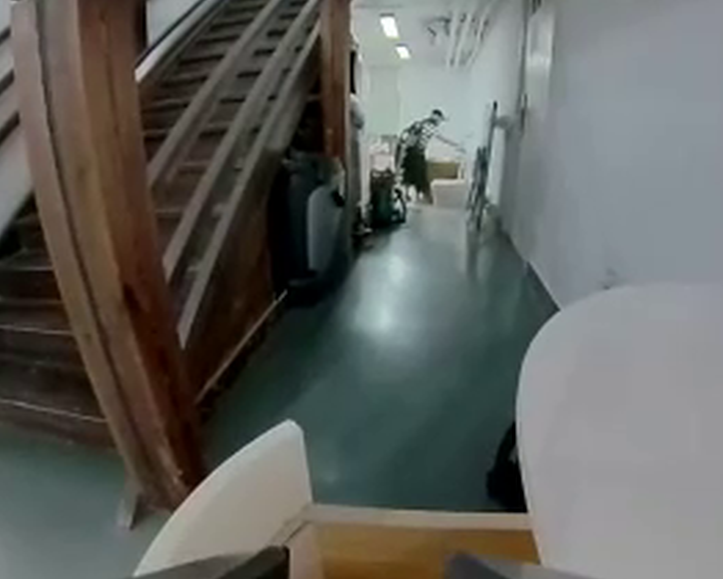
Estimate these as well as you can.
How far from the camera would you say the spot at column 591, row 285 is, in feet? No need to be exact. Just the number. 5
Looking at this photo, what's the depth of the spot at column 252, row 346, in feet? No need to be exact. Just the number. 6
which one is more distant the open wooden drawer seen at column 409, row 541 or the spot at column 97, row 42 spot at column 97, row 42
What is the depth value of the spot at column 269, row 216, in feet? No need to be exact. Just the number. 6
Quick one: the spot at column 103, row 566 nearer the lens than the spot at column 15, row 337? Yes.
